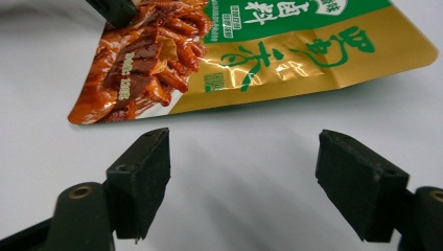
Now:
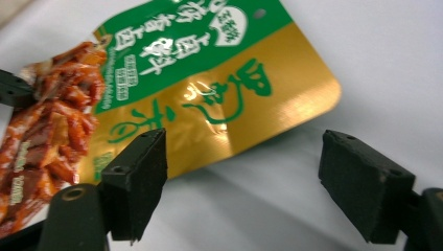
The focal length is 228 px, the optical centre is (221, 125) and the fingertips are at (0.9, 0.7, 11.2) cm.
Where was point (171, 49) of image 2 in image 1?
[273, 9]
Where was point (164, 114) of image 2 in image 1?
[271, 54]
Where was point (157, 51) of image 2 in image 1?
[259, 8]
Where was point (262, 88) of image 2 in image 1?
[365, 47]
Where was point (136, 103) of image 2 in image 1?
[242, 42]
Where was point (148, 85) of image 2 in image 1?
[251, 31]
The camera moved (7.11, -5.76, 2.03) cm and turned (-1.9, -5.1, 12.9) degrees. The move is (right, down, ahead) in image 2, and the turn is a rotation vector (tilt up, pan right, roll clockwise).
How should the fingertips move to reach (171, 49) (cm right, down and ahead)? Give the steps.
Same point in image 1: (273, 9)
Lens distortion: small
With the camera's turn undone = (273, 9) rotated by (1.9, 5.1, -12.9) degrees = (266, -14)
Shift in x = 266 - 171 = 95 px
Pixels from centre = 266 - 221 = 45 px
Depth = (focal length * move right - pixels from centre * move ahead) / shift = (228 * 7.11 - 45 * 2.03) / 95 = (1621.08 - 91.35) / 95 = 1529.73 / 95 = 16.1 cm
Right of the camera = (x - centre x) * depth / focal length = (171 - 221) * 16.1 / 228 = -3.5 cm
Down from the camera = (y - centre y) * depth / focal length = (49 - 125) * 16.1 / 228 = -5.4 cm
Offset = (right, down, depth) - fingertips = (-3.5, -5.4, 16.1) - (0.9, 0.7, 11.2) = (-4.4, -6.1, 4.9) cm
Between the fingers? no
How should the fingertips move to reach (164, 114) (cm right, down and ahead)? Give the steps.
Same point in image 1: (271, 54)
Lens distortion: small
With the camera's turn undone = (271, 54) rotated by (1.9, 5.1, -12.9) degrees = (275, 32)
Shift in x = 275 - 164 = 111 px
Pixels from centre = 275 - 221 = 54 px
Depth = (focal length * move right - pixels from centre * move ahead) / shift = (228 * 7.11 - 54 * 2.03) / 111 = (1621.08 - 109.62) / 111 = 1511.46 / 111 = 13.6 cm
Right of the camera = (x - centre x) * depth / focal length = (164 - 221) * 13.6 / 228 = -3.4 cm
Down from the camera = (y - centre y) * depth / focal length = (114 - 125) * 13.6 / 228 = -0.7 cm
Offset = (right, down, depth) - fingertips = (-3.4, -0.7, 13.6) - (0.9, 0.7, 11.2) = (-4.3, -1.4, 2.4) cm
Between the fingers? no
